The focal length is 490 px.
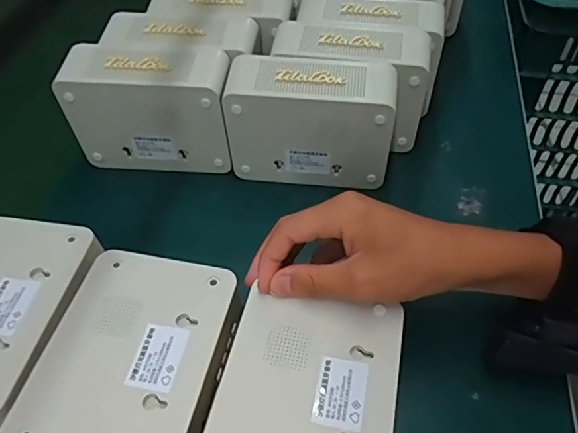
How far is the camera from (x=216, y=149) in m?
0.446

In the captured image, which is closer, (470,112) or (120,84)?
(120,84)

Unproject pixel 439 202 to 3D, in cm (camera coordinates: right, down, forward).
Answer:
(13.8, -1.3, 44.2)

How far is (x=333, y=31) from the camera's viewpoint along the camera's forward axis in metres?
0.427

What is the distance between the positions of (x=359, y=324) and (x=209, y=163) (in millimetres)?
224

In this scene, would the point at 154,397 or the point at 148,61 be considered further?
the point at 148,61

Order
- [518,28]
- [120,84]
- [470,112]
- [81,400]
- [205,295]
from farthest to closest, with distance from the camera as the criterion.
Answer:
[518,28]
[470,112]
[120,84]
[205,295]
[81,400]

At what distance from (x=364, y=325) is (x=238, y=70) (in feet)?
0.754

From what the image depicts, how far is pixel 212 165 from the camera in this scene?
46.0 centimetres

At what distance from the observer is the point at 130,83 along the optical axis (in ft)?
1.293

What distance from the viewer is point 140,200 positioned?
458mm

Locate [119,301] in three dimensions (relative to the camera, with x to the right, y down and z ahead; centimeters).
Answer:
(-11.2, 5.6, 32.6)

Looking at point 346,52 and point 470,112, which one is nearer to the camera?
point 346,52

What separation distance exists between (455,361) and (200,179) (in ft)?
0.898

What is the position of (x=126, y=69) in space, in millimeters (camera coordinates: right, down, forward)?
(-131, -119, 400)

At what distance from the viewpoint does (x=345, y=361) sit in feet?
0.972

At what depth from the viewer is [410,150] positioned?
1.555ft

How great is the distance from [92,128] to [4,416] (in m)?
0.246

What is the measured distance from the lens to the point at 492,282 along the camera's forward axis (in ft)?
0.998

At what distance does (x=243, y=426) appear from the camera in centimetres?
27.5

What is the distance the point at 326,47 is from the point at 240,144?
0.111 m

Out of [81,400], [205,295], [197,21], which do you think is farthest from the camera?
[197,21]

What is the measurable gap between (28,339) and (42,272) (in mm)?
50
